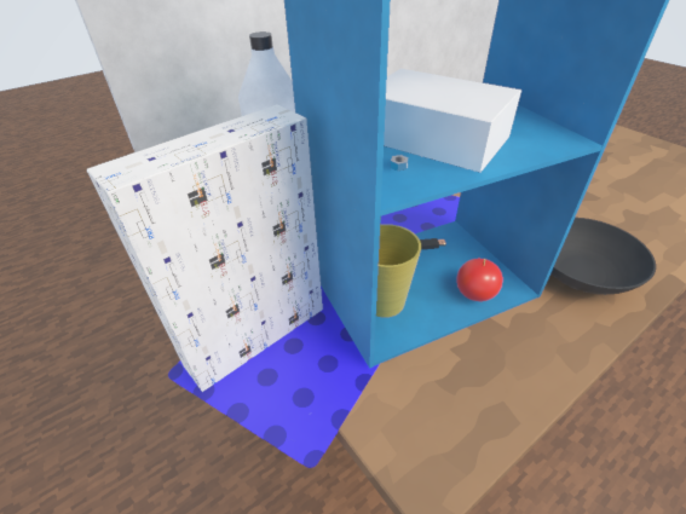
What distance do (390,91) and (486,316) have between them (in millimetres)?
328

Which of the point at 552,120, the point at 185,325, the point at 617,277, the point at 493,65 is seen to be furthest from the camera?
the point at 617,277

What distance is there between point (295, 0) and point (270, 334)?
376 millimetres

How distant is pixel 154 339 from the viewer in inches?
61.72

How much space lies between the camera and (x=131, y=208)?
1.084 feet

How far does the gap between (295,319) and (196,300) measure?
16.8cm

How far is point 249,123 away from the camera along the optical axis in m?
0.398

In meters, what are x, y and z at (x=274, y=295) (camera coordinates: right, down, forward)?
(-0.085, 0.048, 0.505)

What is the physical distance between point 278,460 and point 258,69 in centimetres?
108.7

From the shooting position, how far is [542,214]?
0.547m

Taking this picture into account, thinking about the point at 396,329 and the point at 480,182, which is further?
the point at 396,329

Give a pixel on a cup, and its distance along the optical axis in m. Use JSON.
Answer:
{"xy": [395, 276], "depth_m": 0.507}

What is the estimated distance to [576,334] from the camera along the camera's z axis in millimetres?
554

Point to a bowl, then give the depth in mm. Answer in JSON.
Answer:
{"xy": [603, 259], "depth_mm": 653}

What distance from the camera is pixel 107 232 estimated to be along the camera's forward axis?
6.798ft

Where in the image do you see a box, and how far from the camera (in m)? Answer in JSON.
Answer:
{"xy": [222, 236], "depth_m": 0.406}

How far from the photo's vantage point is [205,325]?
0.450 m

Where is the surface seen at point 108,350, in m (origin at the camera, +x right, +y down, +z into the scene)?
(-0.874, 0.347, 1.535)

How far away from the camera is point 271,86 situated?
566 millimetres

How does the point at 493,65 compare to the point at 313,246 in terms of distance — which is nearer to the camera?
the point at 313,246
